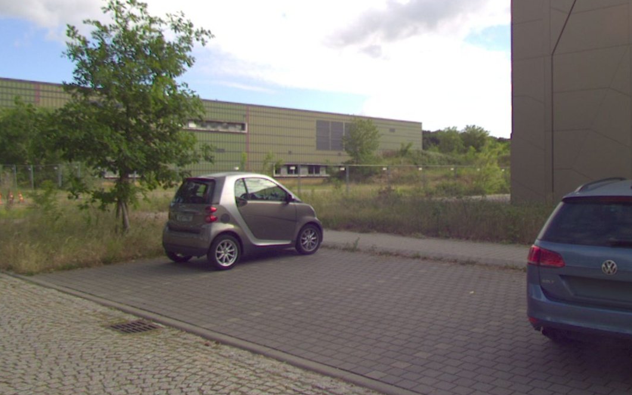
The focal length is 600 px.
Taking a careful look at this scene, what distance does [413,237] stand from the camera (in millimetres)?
13260

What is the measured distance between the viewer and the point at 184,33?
12845mm

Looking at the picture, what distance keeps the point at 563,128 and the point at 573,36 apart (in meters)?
2.85

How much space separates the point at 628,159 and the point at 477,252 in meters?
9.03

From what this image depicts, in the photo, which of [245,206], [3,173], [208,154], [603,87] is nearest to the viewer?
[245,206]

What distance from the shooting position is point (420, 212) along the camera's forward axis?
1450cm

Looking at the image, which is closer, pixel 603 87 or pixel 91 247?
pixel 91 247

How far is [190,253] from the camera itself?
32.6 feet

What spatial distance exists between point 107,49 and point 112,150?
2.31 meters

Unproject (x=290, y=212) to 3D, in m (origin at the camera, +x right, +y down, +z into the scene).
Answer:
(-0.43, 0.25, 10.85)

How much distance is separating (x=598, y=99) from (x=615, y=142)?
4.63 ft

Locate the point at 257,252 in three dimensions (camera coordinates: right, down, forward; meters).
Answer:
(-0.97, 0.91, 10.39)

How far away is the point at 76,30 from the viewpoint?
1252 cm

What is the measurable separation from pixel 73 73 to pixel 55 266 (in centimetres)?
419

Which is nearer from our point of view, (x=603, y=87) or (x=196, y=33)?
(x=196, y=33)

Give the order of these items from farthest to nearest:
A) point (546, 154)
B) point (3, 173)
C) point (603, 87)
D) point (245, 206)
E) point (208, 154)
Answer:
point (3, 173)
point (546, 154)
point (603, 87)
point (208, 154)
point (245, 206)

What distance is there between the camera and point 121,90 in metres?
12.5

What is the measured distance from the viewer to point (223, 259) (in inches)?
391

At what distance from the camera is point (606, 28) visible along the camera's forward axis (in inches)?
678

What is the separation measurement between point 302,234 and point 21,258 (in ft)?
15.9

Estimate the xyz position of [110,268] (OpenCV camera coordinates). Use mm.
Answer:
(-3552, 1182, 10862)

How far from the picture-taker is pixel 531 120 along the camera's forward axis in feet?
62.6

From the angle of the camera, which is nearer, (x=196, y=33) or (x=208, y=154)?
(x=196, y=33)
